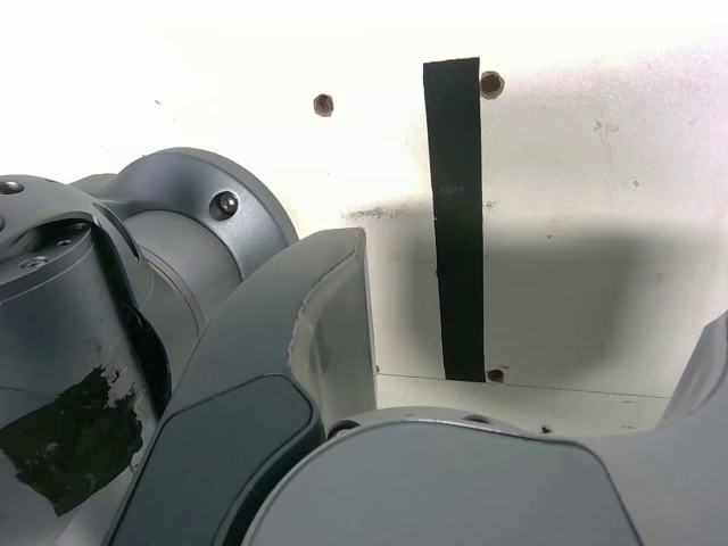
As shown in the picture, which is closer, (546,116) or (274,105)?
(546,116)

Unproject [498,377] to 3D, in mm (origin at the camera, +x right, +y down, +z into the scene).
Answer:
(69, 51, 221)

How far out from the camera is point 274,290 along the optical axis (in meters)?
0.093

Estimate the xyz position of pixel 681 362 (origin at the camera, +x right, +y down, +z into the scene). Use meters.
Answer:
(0.140, 0.039, 0.191)

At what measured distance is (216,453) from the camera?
0.213ft

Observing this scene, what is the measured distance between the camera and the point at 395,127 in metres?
0.175

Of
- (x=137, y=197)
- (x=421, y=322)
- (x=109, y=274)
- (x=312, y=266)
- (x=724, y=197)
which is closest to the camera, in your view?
(x=312, y=266)

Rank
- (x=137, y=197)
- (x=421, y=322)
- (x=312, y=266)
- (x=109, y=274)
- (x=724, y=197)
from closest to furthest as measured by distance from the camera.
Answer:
(x=312, y=266) → (x=109, y=274) → (x=724, y=197) → (x=137, y=197) → (x=421, y=322)

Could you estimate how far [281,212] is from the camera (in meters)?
0.203

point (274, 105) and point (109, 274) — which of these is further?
point (274, 105)

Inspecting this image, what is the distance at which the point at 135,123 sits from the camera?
20.4 centimetres

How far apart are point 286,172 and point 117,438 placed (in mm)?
121

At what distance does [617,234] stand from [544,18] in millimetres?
84

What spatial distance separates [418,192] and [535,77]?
6.0 centimetres

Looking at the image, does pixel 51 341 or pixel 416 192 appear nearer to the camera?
pixel 51 341

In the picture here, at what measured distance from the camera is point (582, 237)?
0.578 ft

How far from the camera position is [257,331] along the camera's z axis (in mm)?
84

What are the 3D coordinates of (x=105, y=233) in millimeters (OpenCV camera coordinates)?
(-75, -12, 129)

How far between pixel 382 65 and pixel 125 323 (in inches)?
5.01

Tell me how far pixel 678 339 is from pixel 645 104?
101 mm

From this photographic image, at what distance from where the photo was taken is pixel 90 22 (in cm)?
18.6

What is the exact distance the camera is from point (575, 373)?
20.8cm

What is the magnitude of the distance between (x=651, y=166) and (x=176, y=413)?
0.171m
